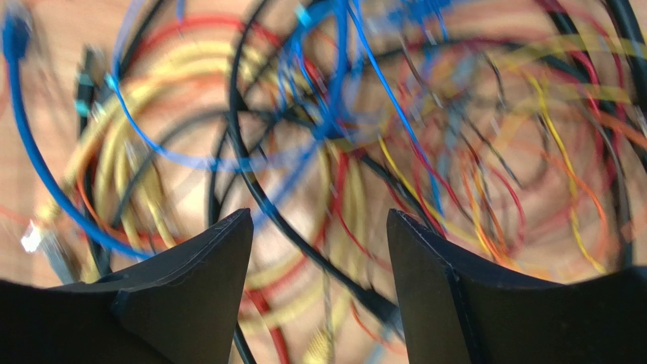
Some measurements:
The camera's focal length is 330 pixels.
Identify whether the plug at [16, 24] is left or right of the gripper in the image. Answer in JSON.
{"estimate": "left"}

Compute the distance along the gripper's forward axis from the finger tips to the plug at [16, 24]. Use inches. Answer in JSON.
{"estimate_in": 5.6}

